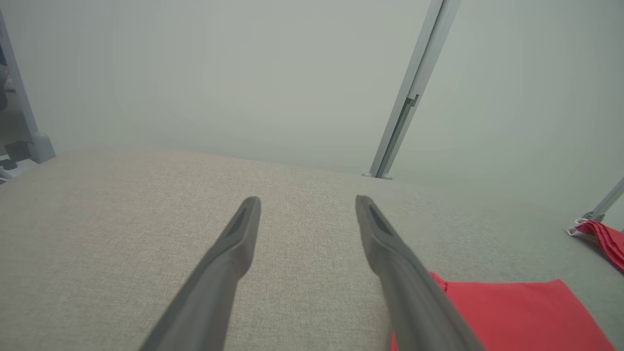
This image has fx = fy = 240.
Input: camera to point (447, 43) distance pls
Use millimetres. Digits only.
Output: 606
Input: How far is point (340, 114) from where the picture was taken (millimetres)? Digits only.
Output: 667
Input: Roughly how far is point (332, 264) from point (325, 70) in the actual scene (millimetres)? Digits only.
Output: 516
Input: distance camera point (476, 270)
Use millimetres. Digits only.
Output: 280
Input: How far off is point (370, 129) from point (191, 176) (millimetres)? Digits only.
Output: 516
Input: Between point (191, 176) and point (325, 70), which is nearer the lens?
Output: point (191, 176)
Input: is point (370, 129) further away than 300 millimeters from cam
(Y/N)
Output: Y
